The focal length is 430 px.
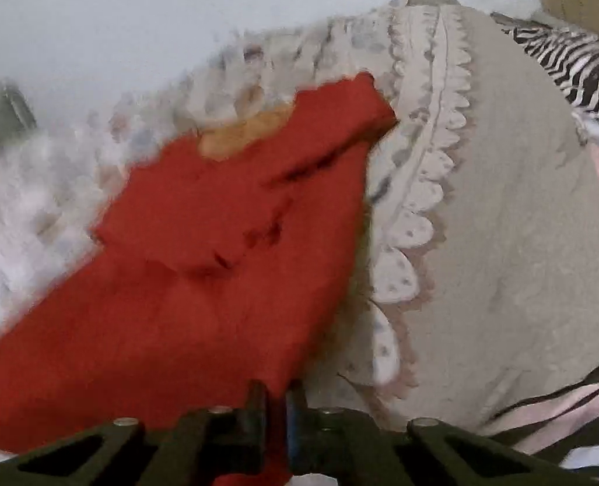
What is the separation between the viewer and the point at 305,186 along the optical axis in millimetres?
402

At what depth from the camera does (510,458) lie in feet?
0.22

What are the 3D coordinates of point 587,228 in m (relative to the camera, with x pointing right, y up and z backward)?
(0.185, 0.014, -0.235)

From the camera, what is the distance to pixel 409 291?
247 mm

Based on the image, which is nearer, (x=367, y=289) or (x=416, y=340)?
(x=416, y=340)

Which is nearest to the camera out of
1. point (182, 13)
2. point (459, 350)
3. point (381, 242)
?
point (459, 350)

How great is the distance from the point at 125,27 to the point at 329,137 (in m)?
1.56

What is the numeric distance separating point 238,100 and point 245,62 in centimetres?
13.3

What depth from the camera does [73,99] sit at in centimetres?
181.6

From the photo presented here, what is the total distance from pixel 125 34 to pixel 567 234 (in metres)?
1.86

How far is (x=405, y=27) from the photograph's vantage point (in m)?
0.69

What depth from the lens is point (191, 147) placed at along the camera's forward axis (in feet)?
2.12

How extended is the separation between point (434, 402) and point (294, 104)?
513 mm

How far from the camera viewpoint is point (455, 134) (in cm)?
40.3

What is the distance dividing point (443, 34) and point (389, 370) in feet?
2.04

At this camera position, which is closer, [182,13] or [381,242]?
[381,242]

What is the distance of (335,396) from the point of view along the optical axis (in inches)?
8.58

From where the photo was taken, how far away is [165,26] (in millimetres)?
1565

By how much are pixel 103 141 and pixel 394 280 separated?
0.79 meters

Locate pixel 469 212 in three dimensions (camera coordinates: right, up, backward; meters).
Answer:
(0.119, 0.023, -0.288)

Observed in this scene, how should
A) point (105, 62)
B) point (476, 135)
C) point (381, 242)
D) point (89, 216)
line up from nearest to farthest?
1. point (381, 242)
2. point (476, 135)
3. point (89, 216)
4. point (105, 62)

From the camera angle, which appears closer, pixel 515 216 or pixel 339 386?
pixel 339 386

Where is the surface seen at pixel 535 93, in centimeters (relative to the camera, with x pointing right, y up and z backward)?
(29.1, 19.0, -46.0)
